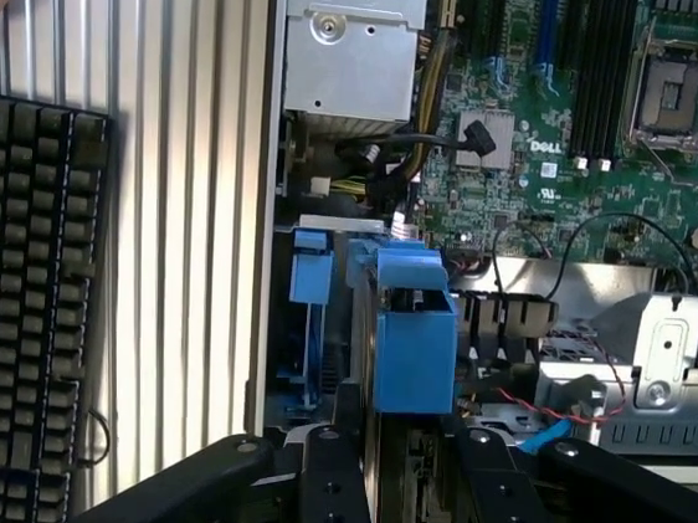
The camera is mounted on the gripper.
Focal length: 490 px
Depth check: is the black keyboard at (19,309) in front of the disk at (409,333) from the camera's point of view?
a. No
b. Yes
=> a
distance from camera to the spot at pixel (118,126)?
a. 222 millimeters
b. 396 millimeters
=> b
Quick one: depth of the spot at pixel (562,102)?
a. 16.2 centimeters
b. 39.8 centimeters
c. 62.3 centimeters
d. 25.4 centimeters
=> b
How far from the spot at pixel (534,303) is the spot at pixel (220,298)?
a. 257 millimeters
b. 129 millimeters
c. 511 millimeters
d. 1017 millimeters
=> a
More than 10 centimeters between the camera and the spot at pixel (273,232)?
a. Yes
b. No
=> a
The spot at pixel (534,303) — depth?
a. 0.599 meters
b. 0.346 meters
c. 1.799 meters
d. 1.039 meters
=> b
